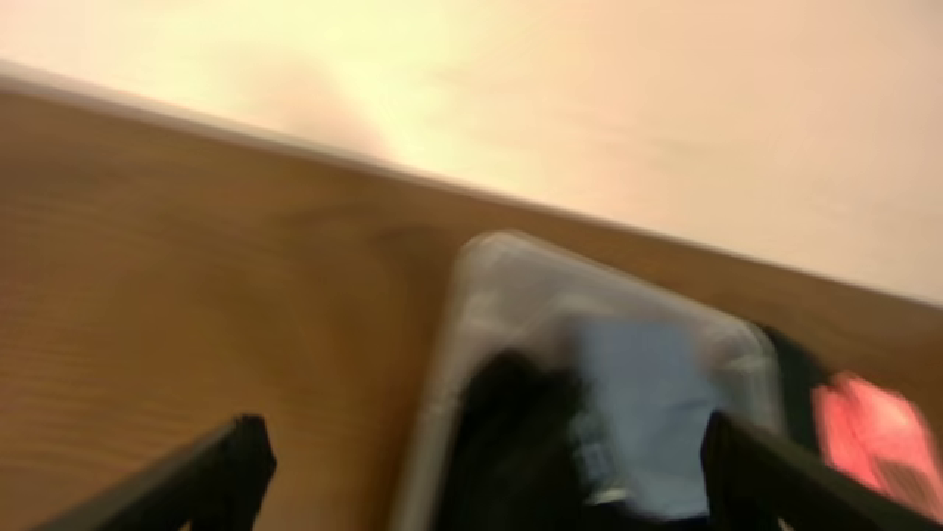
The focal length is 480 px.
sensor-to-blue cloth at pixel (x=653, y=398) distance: 39.0 centimeters.
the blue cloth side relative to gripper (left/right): Right.
